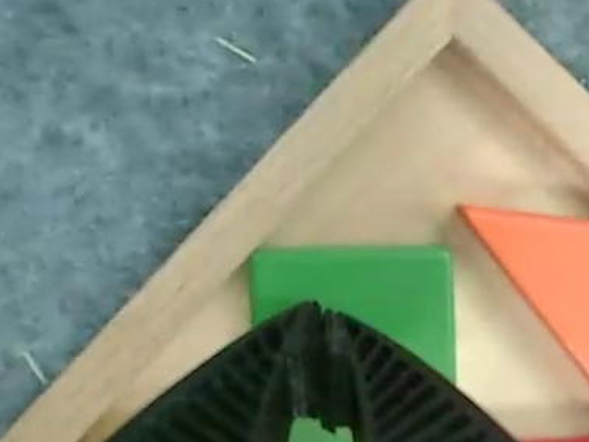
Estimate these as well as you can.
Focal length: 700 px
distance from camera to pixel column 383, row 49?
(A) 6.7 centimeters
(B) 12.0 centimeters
(B)
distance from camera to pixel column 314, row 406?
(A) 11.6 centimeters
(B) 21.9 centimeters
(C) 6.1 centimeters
(A)
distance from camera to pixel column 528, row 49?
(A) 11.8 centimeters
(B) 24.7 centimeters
(A)
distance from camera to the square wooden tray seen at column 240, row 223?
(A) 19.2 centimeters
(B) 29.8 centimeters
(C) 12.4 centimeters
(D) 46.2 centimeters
(C)
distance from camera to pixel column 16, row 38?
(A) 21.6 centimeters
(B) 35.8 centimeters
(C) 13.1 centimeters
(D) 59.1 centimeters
(C)
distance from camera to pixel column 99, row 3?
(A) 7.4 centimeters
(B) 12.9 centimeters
(B)
